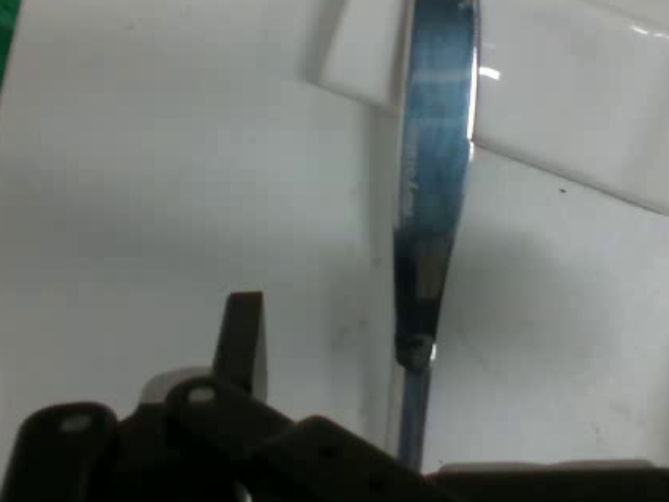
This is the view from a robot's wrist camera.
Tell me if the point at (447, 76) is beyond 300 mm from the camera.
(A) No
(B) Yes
A
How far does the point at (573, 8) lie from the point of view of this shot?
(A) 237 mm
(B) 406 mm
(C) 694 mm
A
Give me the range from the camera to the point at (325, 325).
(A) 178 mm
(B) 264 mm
B
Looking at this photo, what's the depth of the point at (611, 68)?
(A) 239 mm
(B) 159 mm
A
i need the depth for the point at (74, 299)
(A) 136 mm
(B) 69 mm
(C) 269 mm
C
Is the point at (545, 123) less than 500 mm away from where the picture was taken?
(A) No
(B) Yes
B
